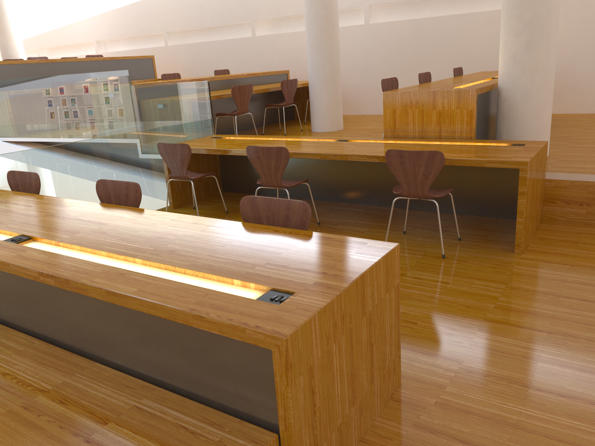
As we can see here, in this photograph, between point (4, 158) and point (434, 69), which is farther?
point (434, 69)

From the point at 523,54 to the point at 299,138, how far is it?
6.40 ft

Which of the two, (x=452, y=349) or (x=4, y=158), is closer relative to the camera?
(x=452, y=349)

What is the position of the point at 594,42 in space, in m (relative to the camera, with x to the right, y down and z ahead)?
(3.71, -2.26, 6.45)

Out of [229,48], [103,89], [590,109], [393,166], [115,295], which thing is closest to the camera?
[115,295]

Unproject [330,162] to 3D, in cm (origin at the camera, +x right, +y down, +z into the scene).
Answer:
(30, -55, 470)

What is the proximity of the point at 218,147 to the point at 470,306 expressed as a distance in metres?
2.68

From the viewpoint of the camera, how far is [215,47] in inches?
380

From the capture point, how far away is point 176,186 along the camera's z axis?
4962mm

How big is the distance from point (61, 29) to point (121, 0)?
2069mm

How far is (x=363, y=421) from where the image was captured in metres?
1.80

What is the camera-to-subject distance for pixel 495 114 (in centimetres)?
458

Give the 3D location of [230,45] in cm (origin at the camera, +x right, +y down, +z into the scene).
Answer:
(-122, -326, 944)

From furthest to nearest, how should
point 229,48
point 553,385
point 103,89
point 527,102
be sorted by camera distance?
point 229,48, point 103,89, point 527,102, point 553,385

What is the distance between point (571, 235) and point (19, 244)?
3363mm

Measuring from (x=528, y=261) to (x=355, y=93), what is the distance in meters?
5.73

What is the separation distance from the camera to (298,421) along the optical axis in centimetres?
141

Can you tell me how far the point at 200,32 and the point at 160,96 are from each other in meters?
4.99

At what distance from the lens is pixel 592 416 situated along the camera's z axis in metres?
1.83

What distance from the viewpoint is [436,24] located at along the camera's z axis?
7404 mm

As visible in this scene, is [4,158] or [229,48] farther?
[229,48]

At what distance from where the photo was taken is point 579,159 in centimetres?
410

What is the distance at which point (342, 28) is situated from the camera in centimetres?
819
